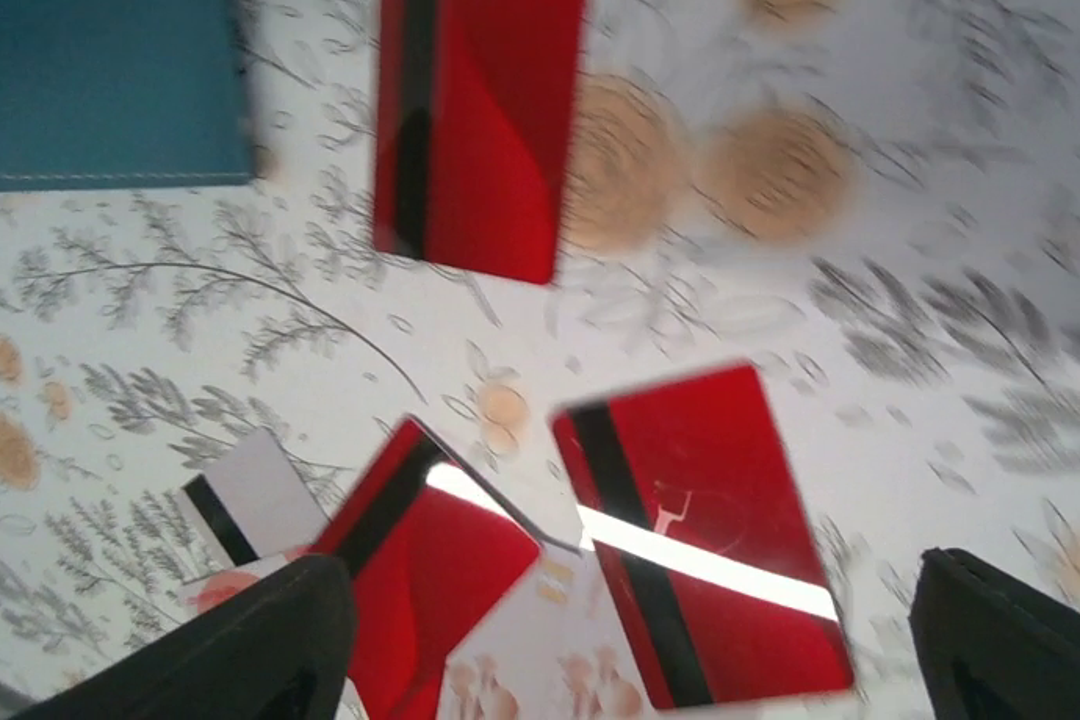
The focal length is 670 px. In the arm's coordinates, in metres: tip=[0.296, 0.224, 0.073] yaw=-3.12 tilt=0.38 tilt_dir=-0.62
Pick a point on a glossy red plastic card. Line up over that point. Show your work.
Glossy red plastic card: pixel (670, 450)
Where the gripper would land: (731, 436)
Gap right in the picture ≈ -0.015 m
Gap up in the picture ≈ -0.005 m
Picture right, in the arm's axes = (cos(yaw), sin(yaw)) = (cos(-3.12), sin(-3.12)) = (-1.000, -0.022)
Picture up, in the arm's axes = (-sin(yaw), cos(yaw)) = (0.022, -1.000)
Move = gap right × picture right + gap up × picture up = -0.015 × (-1.000, -0.022) + (-0.005) × (0.022, -1.000) = (0.015, 0.005) m
Target = tip + move = (0.296, 0.224) + (0.015, 0.005) = (0.311, 0.229) m
Length of the move = √(0.015² + 0.005²) = 0.016 m
Lined up already (within 0.02 m)? 0.016 < 0.02, so yes
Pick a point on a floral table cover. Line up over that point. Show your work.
Floral table cover: pixel (928, 176)
Where the gripper would land: (731, 436)
Gap right in the picture ≈ 0.038 m
Gap up in the picture ≈ 0.057 m
Picture right, in the arm's axes = (cos(yaw), sin(yaw)) = (cos(-3.12), sin(-3.12)) = (-1.000, -0.022)
Picture up, in the arm's axes = (-sin(yaw), cos(yaw)) = (0.022, -1.000)
Move = gap right × picture right + gap up × picture up = 0.038 × (-1.000, -0.022) + 0.057 × (0.022, -1.000) = (-0.037, -0.058) m
Target = tip + move = (0.296, 0.224) + (-0.037, -0.058) = (0.259, 0.166) m
Length of the move = √((-0.037)² + (-0.058)²) = 0.069 m
Lined up already (within 0.02 m)? 0.069 ≥ 0.02, so no
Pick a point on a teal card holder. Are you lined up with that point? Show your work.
Teal card holder: pixel (99, 55)
Where the gripper would land: (731, 436)
Gap right in the picture ≈ -0.140 m
Gap up in the picture ≈ 0.089 m
Picture right, in the arm's axes = (cos(yaw), sin(yaw)) = (cos(-3.12), sin(-3.12)) = (-1.000, -0.022)
Picture up, in the arm's axes = (-sin(yaw), cos(yaw)) = (0.022, -1.000)
Move = gap right × picture right + gap up × picture up = -0.140 × (-1.000, -0.022) + 0.089 × (0.022, -1.000) = (0.142, -0.086) m
Target = tip + move = (0.296, 0.224) + (0.142, -0.086) = (0.438, 0.138) m
Length of the move = √(0.142² + (-0.086)²) = 0.166 m
Lined up (within 0.02 m)? 0.166 ≥ 0.02, so no
